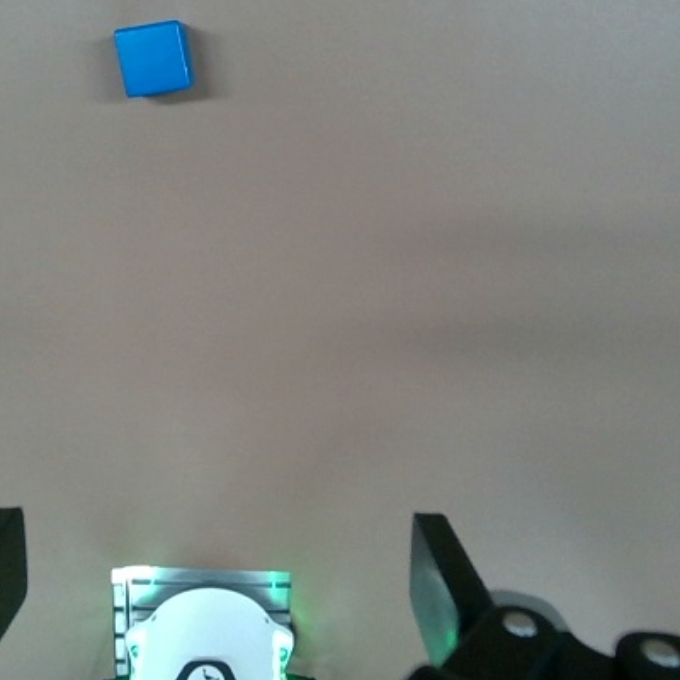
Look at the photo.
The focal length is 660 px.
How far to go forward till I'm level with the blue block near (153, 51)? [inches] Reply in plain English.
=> Still 13.8 inches.
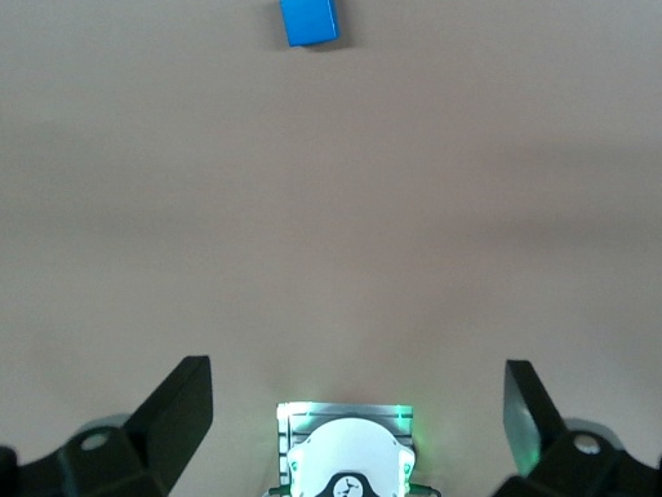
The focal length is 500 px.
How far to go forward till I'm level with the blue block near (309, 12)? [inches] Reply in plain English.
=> Still 14.1 inches.
